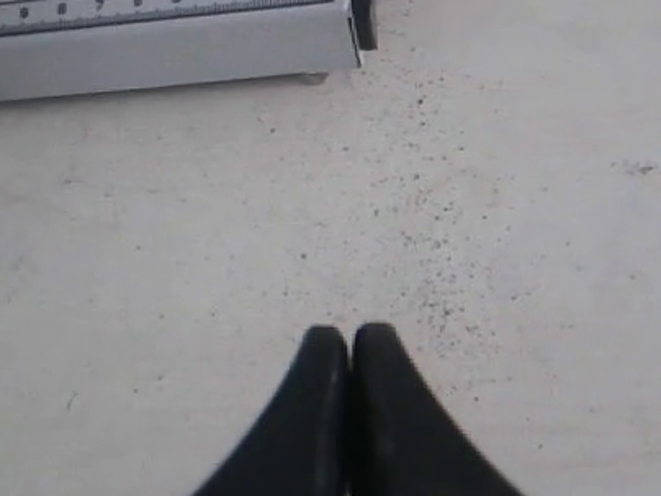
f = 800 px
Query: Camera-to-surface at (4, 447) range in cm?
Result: Roughly 21.8cm.
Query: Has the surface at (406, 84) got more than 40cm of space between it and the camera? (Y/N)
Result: N.
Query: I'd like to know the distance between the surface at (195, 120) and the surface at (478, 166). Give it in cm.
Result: Roughly 8.3cm.
